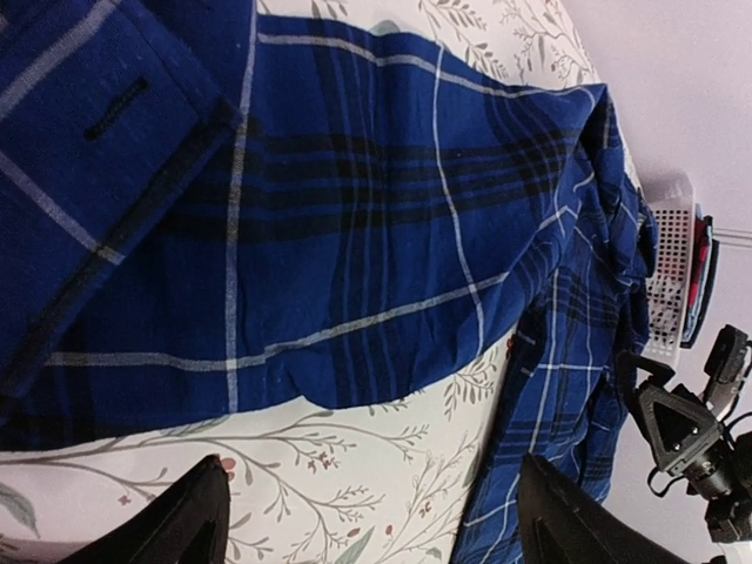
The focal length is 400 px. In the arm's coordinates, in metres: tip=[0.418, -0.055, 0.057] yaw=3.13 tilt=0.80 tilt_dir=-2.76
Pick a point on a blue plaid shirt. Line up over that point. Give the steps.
Blue plaid shirt: at (262, 210)
Spot straight below the gripper: (263, 403)
Gap right in the picture ~ -0.009 m
Gap up in the picture ~ 0.068 m
Picture right, in the arm's axes = (cos(yaw), sin(yaw)) = (cos(3.13), sin(3.13)) = (-1.000, 0.012)
Picture up, in the arm's axes = (-sin(yaw), cos(yaw)) = (-0.012, -1.000)
Move = gap right * picture right + gap up * picture up = -0.009 * (-1.000, 0.012) + 0.068 * (-0.012, -1.000) = (0.008, -0.068) m
Goal = tip + move = (0.418, -0.055) + (0.008, -0.068) = (0.426, -0.123) m
Length of the move = sqrt(0.008**2 + (-0.068)**2) = 0.068 m
Already lined up (within 0.02 m)? 0.068 >= 0.02, so no
